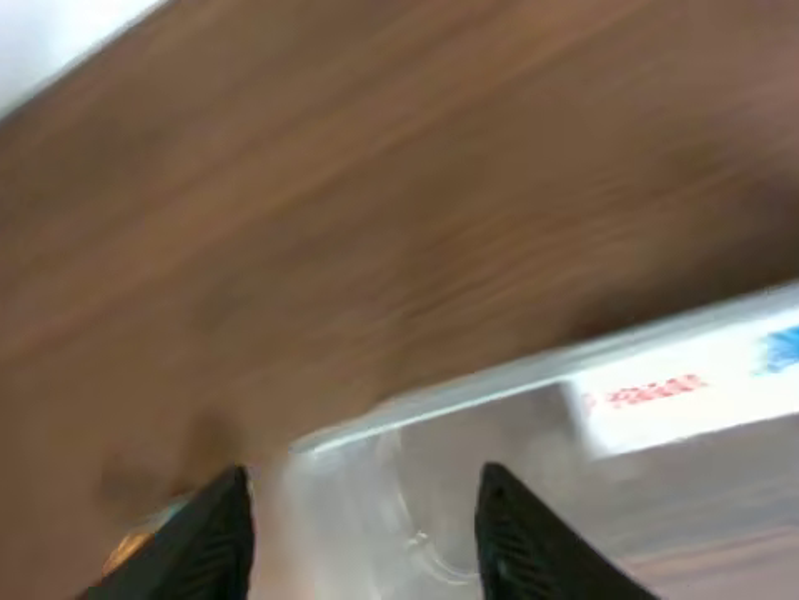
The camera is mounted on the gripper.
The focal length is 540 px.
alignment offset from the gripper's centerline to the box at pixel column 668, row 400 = right 135 mm, down 75 mm
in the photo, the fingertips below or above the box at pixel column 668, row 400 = below
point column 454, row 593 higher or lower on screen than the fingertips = lower
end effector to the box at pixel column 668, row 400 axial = 128 mm
